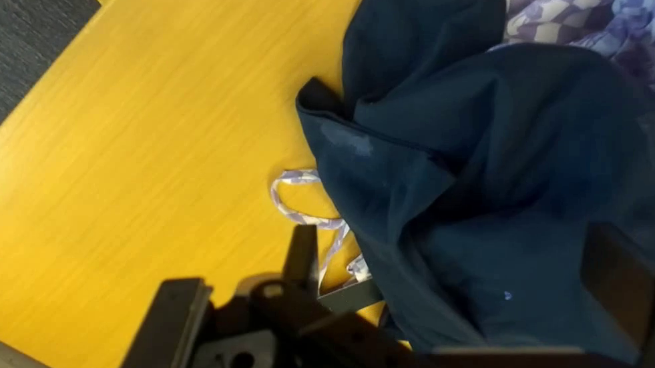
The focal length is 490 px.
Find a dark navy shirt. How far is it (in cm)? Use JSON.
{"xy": [513, 176], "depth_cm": 25.2}
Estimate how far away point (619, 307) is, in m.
0.139
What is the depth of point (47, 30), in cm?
95.8
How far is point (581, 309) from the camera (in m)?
0.247
